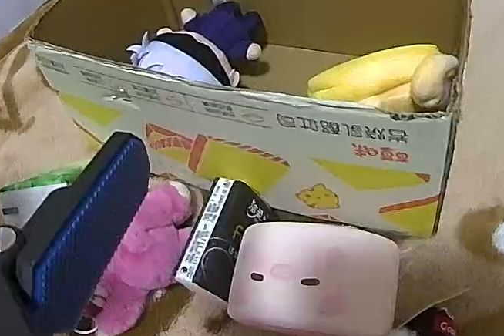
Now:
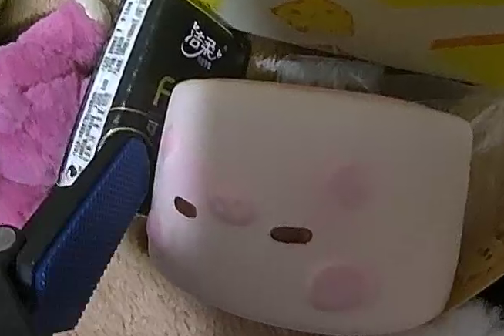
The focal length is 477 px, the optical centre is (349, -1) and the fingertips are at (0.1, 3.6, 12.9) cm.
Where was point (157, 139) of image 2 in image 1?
[236, 252]
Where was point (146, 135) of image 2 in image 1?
[229, 251]
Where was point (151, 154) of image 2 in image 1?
[233, 259]
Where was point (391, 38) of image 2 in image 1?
[358, 208]
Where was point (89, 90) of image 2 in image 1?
[195, 230]
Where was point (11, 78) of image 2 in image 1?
[141, 223]
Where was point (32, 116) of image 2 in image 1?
[154, 244]
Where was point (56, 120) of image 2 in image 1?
[167, 247]
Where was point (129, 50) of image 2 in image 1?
[220, 210]
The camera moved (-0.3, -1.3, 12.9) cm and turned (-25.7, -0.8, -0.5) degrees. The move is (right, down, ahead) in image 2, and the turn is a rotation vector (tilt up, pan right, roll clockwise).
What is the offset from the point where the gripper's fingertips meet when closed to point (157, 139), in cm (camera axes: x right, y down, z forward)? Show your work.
Same point in image 1: (236, 252)
Lens distortion: too large to triangulate
Estimated depth ≈ 12.1 cm
Right of the camera ≈ -5.3 cm
Down from the camera ≈ 3.9 cm
From the fingertips = (right, down, depth) - fingertips = (-5.3, 3.9, 12.1) - (0.1, 3.6, 12.9) = (-5.4, 0.3, -0.8) cm
Is that point where the fingertips would close? no
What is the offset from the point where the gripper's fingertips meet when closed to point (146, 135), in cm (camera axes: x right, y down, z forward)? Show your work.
Same point in image 1: (229, 251)
Lens distortion: too large to triangulate
Estimated depth ≈ 11.8 cm
Right of the camera ≈ -5.5 cm
Down from the camera ≈ 3.7 cm
From the fingertips = (right, down, depth) - fingertips = (-5.5, 3.7, 11.8) - (0.1, 3.6, 12.9) = (-5.6, 0.1, -1.1) cm
Is that point where the fingertips would close? no
